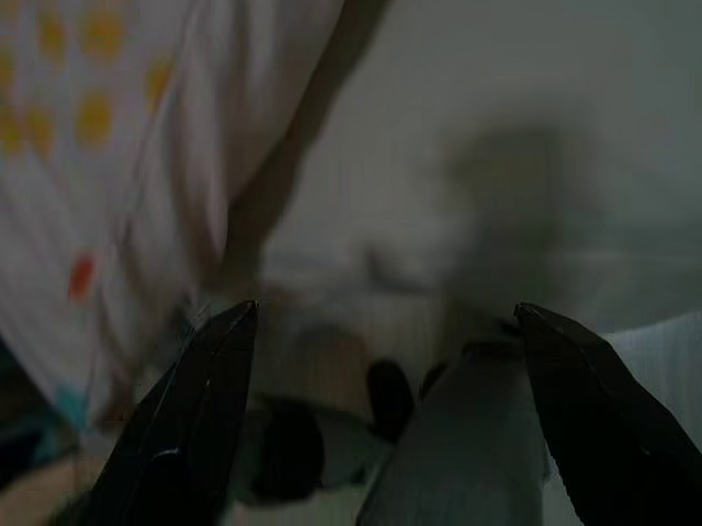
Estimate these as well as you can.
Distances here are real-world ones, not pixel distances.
Straight-line distance, the point at (331, 30) to the point at (214, 379): 18.2cm.
The distance separating the point at (65, 42) and the point at (78, 31) is roughly 0.7cm.
By my estimate, the point at (78, 31) is 16.0cm from the camera.
The distance of the point at (24, 350) from the point at (351, 192) is about 17.4cm.
Depth comparison of the point at (65, 42) and the point at (24, 350): the farther is the point at (24, 350).
The point at (17, 202) is at a depth of 17.5cm.
